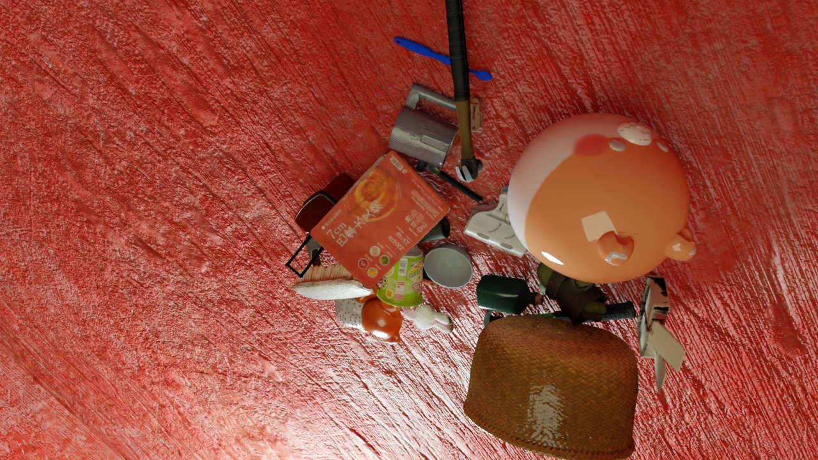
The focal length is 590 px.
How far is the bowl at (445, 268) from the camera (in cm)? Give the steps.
Edges: (423, 265), (472, 265)
Real span across the line of sight ≈ 10.3 cm
Span in pixels = 472 − 423 = 49 px
Depth = focal length × real span ÷ span in pixels = 590 × 10.3 ÷ 49 = 124.0 cm
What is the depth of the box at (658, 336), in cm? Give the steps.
Edges: (649, 276), (676, 369)
Real span across the line of sight ≈ 17.9 cm
Span in pixels = √((676 − 649)² + (369 − 276)²) = 97 px
Depth = focal length × real span ÷ span in pixels = 590 × 17.9 ÷ 97 = 108.9 cm
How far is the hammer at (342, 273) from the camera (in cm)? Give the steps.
Edges: (295, 282), (433, 282)
Real span across the line of sight ≈ 30.7 cm
Span in pixels = 433 − 295 = 138 px
Depth = focal length × real span ÷ span in pixels = 590 × 30.7 ÷ 138 = 131.3 cm
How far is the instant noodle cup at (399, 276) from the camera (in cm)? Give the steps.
Edges: (413, 246), (413, 306)
Real span across the line of sight ≈ 12.5 cm
Span in pixels = 306 − 246 = 60 px
Depth = focal length × real span ÷ span in pixels = 590 × 12.5 ÷ 60 = 122.9 cm
